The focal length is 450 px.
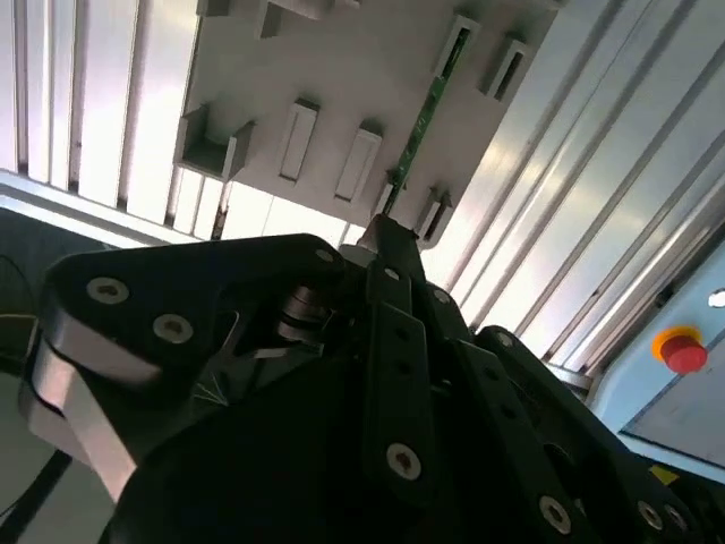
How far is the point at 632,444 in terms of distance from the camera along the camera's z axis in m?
0.418

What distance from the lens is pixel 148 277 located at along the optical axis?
8.2 centimetres

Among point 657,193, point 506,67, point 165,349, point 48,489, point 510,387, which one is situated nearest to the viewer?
point 165,349

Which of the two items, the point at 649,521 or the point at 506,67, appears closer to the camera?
the point at 649,521

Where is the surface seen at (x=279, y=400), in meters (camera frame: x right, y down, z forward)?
(-0.014, 0.022, 0.075)

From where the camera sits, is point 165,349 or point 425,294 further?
point 425,294

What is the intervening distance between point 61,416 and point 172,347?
30 millimetres

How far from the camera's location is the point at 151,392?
0.231 ft

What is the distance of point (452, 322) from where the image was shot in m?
0.121

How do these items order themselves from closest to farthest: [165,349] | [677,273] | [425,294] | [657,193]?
[165,349]
[425,294]
[657,193]
[677,273]

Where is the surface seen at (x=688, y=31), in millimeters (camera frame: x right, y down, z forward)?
(205, -148, 278)

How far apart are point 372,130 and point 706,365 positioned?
33.7 cm

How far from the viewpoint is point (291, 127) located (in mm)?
306

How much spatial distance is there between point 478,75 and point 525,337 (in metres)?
0.233

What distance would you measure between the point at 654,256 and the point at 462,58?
228 millimetres

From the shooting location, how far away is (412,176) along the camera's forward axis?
0.329m

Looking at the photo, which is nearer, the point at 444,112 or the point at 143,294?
the point at 143,294

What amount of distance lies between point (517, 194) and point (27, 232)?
58.30 inches

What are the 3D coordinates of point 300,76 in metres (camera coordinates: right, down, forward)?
(-0.040, -0.129, 0.299)

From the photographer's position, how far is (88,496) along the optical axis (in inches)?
61.79

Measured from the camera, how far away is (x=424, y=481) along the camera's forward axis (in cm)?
6.4

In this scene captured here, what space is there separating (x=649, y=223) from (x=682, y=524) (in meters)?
0.320

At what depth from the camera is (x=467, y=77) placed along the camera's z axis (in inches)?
11.56
